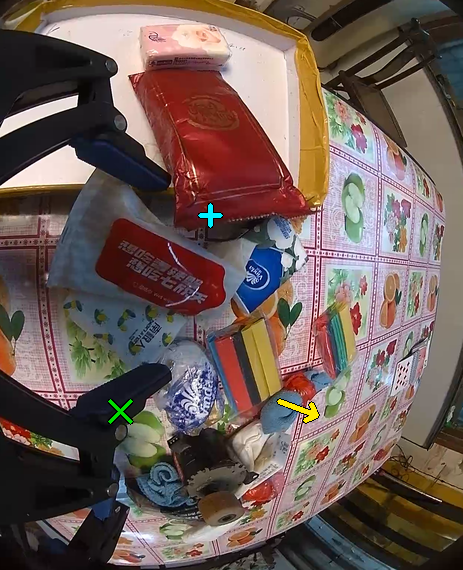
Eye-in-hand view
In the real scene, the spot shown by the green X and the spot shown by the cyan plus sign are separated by 9.0 cm, point to point.
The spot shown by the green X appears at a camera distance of 6.8 cm.
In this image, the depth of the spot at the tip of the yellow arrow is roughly 25.3 cm.
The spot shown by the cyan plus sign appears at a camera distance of 10.1 cm.
